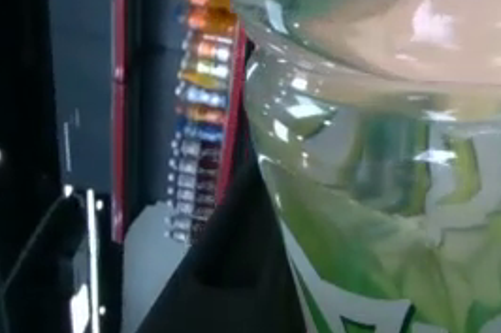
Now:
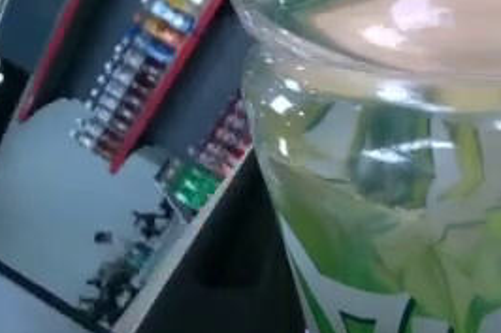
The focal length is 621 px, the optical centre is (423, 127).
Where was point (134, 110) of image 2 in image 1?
[210, 193]
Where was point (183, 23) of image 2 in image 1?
[219, 99]
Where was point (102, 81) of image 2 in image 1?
[173, 178]
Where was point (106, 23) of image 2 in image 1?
[155, 125]
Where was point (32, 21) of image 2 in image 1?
[94, 148]
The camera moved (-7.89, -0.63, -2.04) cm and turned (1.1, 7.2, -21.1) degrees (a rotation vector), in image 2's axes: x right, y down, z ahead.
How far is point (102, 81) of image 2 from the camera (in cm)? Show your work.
In image 1: (173, 178)
Lens distortion: small
With the camera's turn undone = (173, 178) rotated by (-1.1, -7.2, 21.1) degrees = (75, 79)
Disparity in x = 75 - 102 = -27 px
Pixels from centre = 75 - 423 = -348 px
Depth = (focal length · move right - pixels from centre · move ahead) / disparity = (621 · (-7.89) - (-348) · (-2.04)) / (-27) = (-4899.69 - 709.92) / (-27) = -5609.61 / (-27) = 207.8 cm
